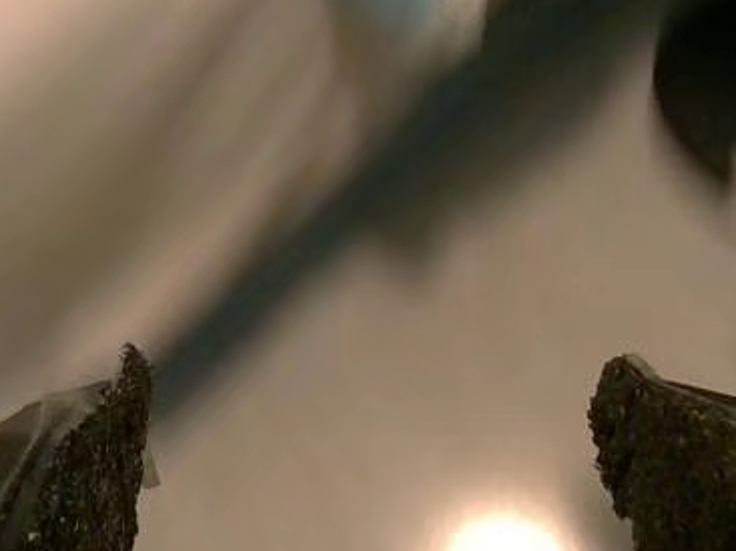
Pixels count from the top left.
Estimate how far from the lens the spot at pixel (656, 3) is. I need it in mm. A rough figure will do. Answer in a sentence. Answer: Measured from the camera, the spot at pixel (656, 3) is 908 mm away.
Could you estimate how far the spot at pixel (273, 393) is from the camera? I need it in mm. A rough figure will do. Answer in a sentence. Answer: The spot at pixel (273, 393) appears at a camera distance of 857 mm.
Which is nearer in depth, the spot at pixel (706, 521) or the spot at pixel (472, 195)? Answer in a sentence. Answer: Between the spot at pixel (706, 521) and the spot at pixel (472, 195), the one closer to the camera is the spot at pixel (706, 521).
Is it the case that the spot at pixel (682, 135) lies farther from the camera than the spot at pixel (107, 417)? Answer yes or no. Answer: yes
